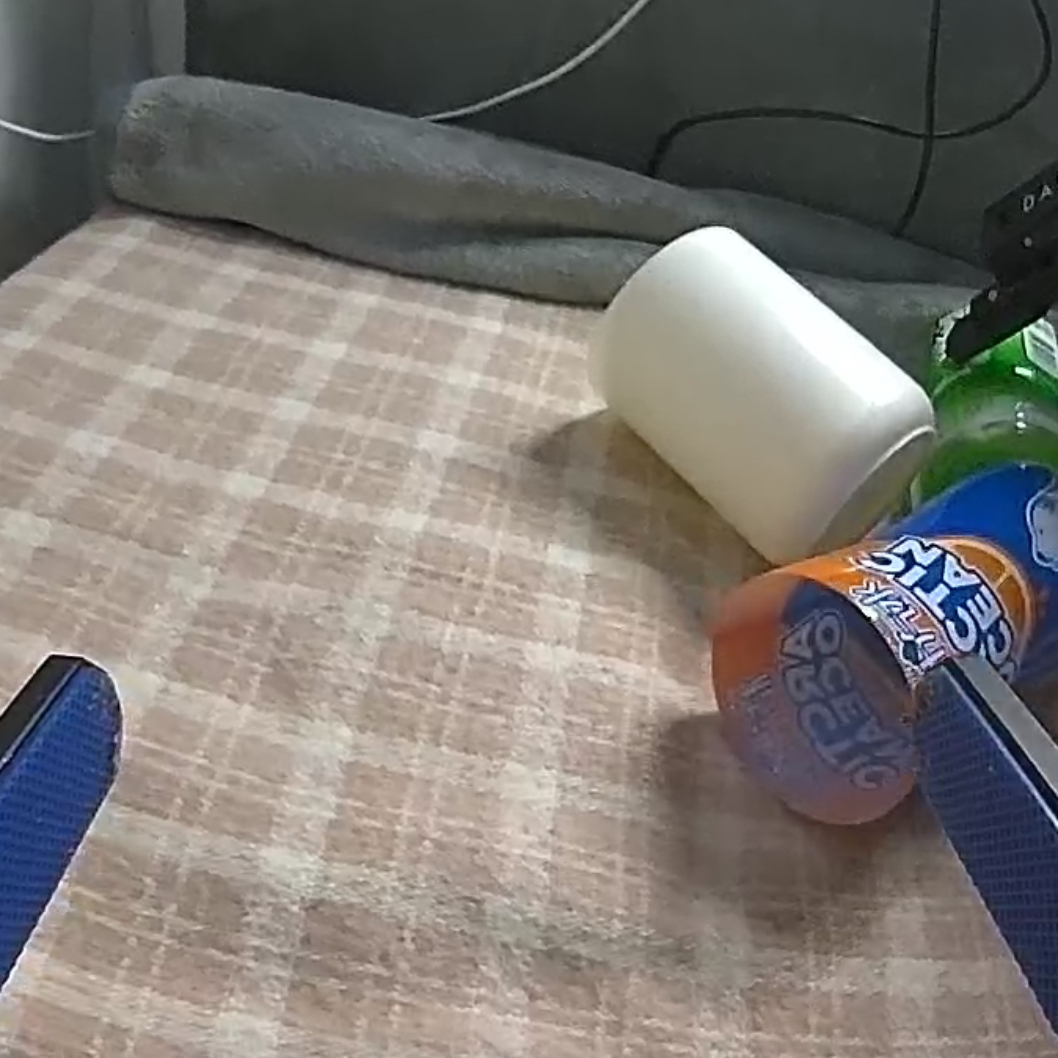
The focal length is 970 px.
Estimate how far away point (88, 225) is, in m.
0.370
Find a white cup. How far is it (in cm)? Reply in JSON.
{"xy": [766, 401], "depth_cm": 26.7}
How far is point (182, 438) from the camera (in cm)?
27.9
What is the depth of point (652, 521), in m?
0.294
